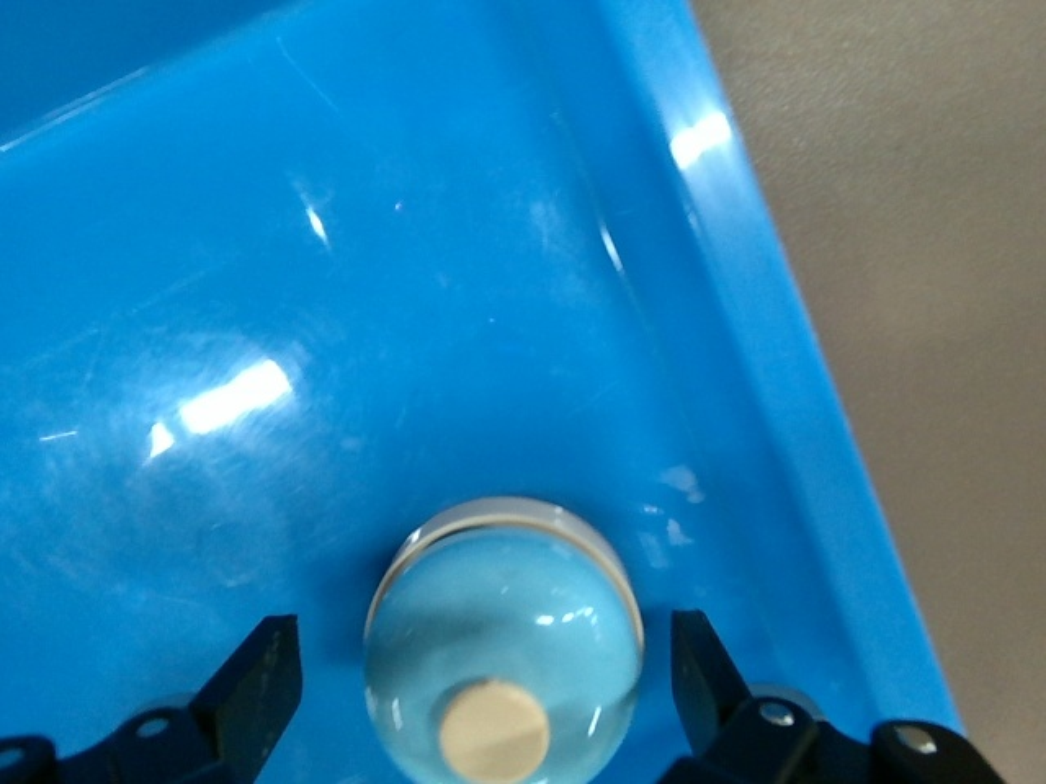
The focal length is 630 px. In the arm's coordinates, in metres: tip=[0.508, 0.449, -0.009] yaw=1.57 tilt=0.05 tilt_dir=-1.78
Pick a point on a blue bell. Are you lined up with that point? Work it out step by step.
Blue bell: at (499, 655)
Where the gripper would land: (484, 624)
Gap right in the image ≈ 0.007 m
Gap up in the image ≈ 0.013 m, after correcting for the viewing angle (in raw pixels, the point is below the landing spot)
Image right, in the arm's axes = (cos(yaw), sin(yaw)) = (cos(1.57), sin(1.57)) = (0.001, 1.000)
Image up, in the arm's axes = (-sin(yaw), cos(yaw)) = (-1.000, 0.001)
Move = gap right × image right + gap up × image up = 0.007 × (0.001, 1.000) + 0.013 × (-1.000, 0.001) = (-0.013, 0.007) m
Target = tip + move = (0.508, 0.449) + (-0.013, 0.007) = (0.495, 0.456) m
Length of the move = √((-0.013)² + 0.007²) = 0.015 m
Lined up (within 0.02 m)? 0.015 < 0.02, so yes
